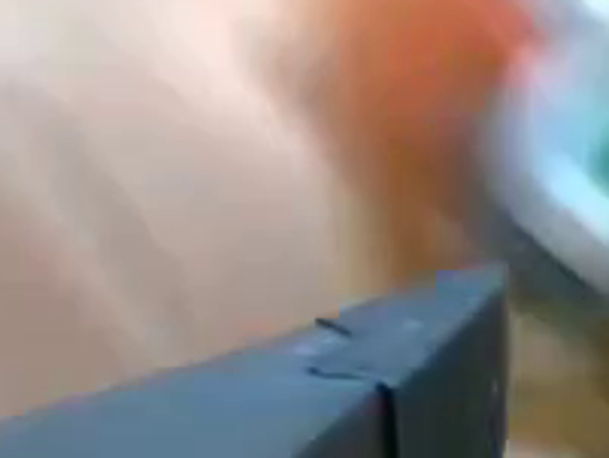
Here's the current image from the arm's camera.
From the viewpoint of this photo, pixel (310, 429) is 6cm away.
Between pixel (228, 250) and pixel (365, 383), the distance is 15cm.
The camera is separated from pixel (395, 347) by 8cm.
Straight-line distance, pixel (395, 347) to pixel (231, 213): 14cm.
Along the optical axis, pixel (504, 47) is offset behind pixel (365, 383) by 7cm.
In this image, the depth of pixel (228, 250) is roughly 22cm.
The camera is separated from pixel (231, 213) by 22cm.
